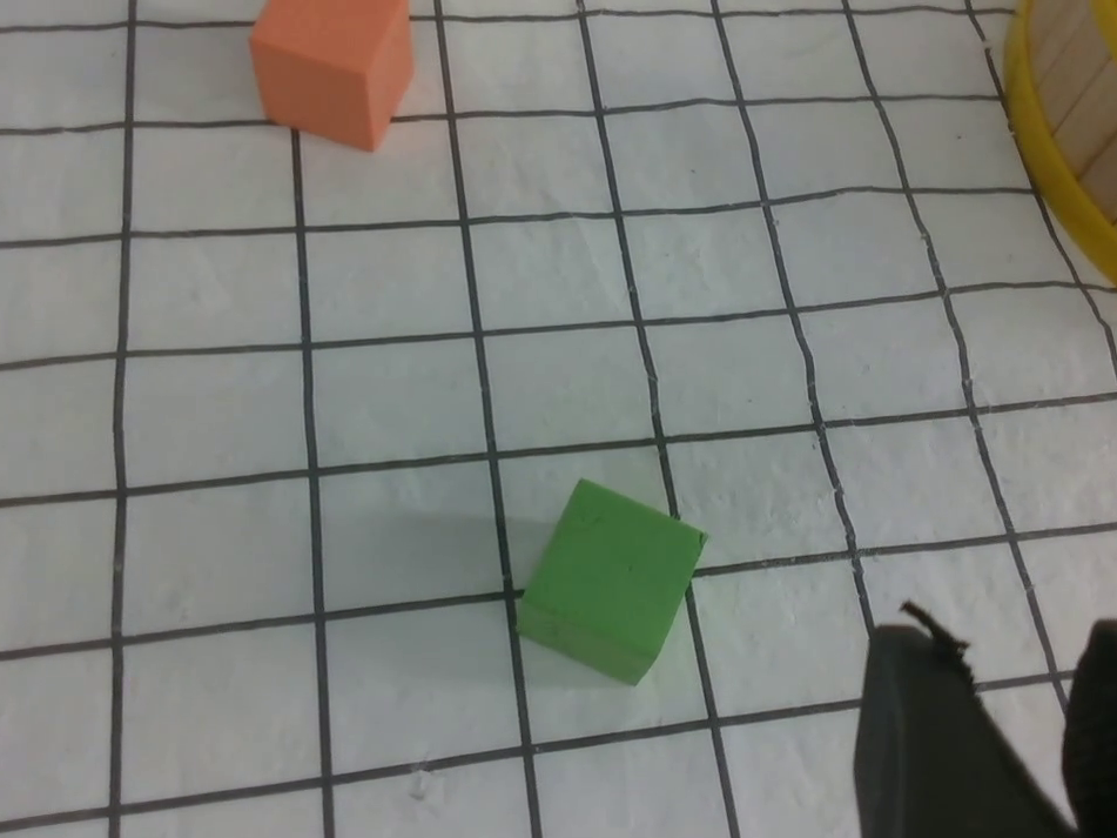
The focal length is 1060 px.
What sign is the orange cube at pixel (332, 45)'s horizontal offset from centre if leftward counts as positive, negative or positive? Positive.
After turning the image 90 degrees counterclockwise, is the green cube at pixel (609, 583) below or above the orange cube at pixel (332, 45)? Above.
